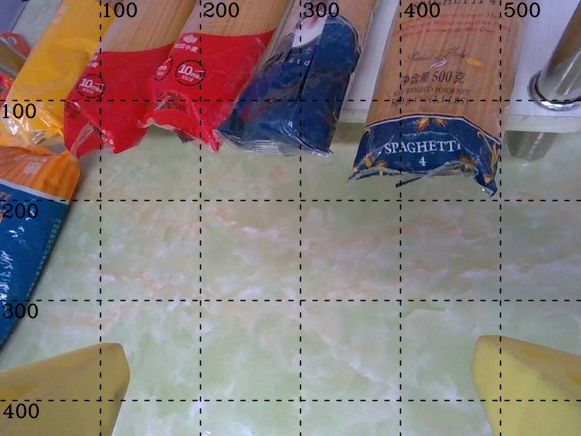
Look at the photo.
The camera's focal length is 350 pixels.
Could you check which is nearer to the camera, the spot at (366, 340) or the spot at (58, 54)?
the spot at (366, 340)

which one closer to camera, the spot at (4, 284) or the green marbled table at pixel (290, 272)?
the green marbled table at pixel (290, 272)

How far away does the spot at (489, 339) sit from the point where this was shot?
8.6 cm

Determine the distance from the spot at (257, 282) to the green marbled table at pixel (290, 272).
2.9 cm

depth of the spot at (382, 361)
24.0 cm

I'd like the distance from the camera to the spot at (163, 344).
29.7 cm

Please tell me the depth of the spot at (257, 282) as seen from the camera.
28.9 cm

